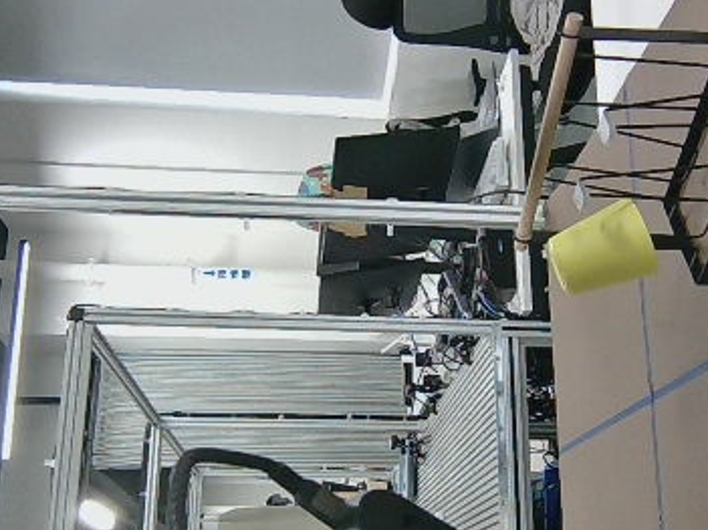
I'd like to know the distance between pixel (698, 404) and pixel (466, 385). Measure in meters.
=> 1.524
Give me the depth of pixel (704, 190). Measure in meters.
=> 0.900
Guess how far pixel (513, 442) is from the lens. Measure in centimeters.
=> 204.1
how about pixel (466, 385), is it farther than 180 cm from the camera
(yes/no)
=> Yes.
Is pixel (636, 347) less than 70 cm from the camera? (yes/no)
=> No.
